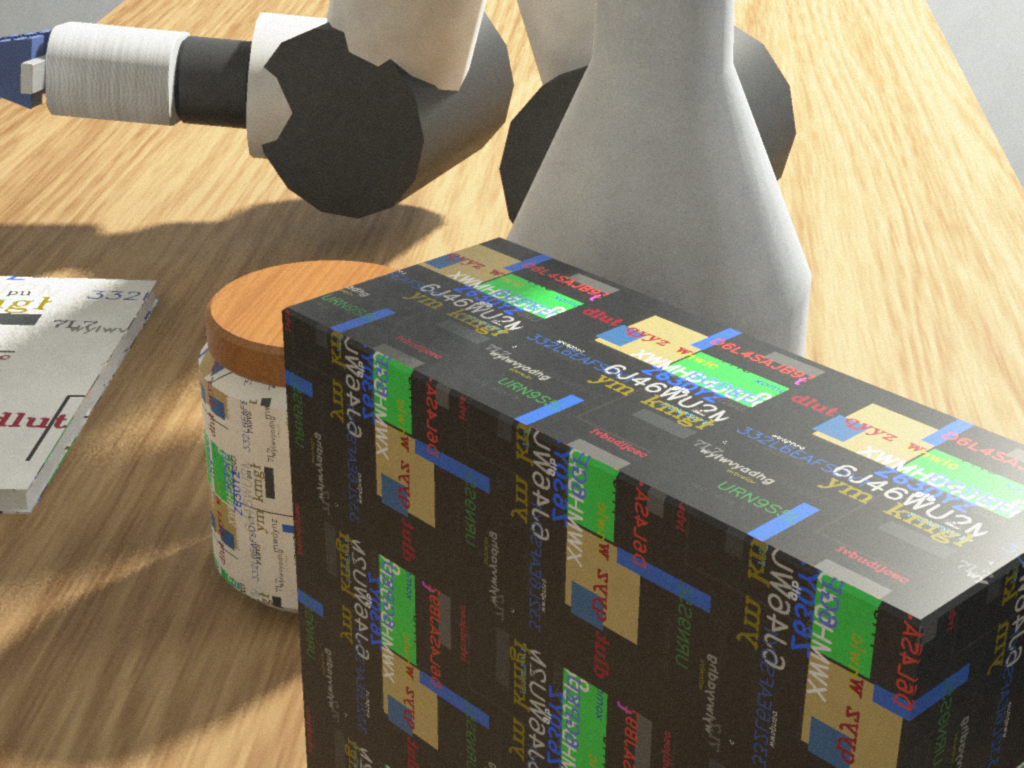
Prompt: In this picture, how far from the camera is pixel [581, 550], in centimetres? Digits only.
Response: 28.5

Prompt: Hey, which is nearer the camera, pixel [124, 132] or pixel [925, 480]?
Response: pixel [925, 480]

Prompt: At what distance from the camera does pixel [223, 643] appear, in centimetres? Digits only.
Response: 59.5

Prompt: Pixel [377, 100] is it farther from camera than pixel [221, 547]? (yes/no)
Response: Yes

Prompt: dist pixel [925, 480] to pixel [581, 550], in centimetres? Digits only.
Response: 5.7

